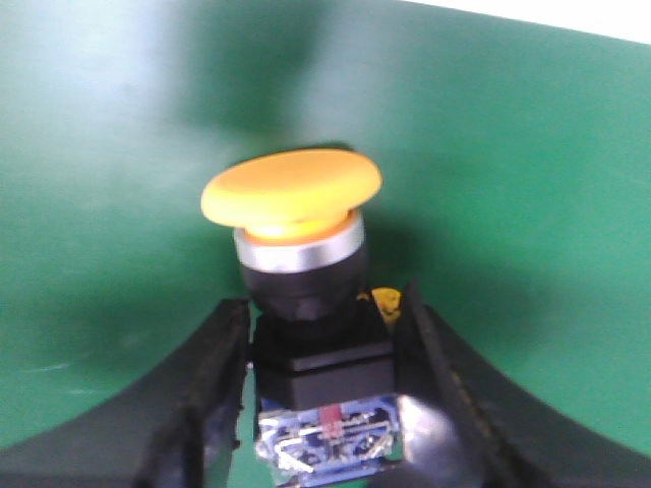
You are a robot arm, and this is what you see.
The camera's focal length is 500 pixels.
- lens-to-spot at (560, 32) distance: 13 centimetres
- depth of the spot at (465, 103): 13 centimetres
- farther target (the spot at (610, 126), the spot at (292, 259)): the spot at (610, 126)
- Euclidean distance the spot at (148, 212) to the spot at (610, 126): 13 centimetres
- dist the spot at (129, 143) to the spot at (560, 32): 11 centimetres
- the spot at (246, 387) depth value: 15 centimetres
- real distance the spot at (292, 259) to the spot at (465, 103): 6 centimetres
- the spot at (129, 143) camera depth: 12 centimetres
